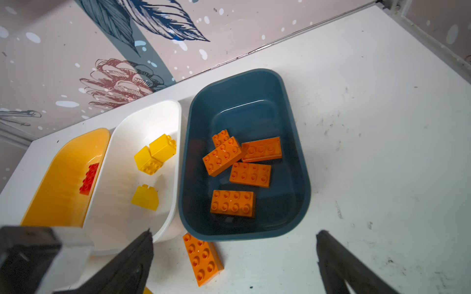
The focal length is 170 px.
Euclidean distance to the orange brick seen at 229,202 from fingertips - 147 mm.
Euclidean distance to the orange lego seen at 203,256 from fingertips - 158 mm.
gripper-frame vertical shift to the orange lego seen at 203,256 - Down by 134 mm.
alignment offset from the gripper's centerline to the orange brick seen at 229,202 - Left by 8 mm / down by 88 mm.
